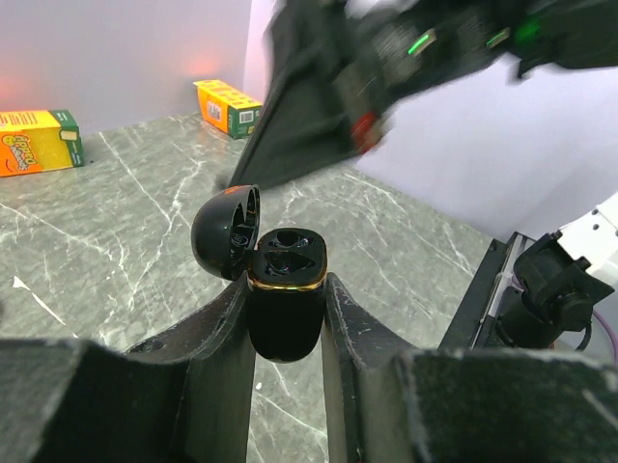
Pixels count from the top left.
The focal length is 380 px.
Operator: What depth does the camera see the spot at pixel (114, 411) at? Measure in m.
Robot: About 0.041m
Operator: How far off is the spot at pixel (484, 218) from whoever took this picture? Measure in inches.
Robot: About 29.3in
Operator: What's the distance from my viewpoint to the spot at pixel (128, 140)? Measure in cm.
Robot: About 71.8cm
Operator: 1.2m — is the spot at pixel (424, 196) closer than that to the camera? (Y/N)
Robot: Y
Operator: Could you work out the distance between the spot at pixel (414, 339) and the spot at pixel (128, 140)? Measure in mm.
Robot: About 619mm
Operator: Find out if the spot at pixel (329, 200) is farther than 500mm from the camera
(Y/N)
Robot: Y
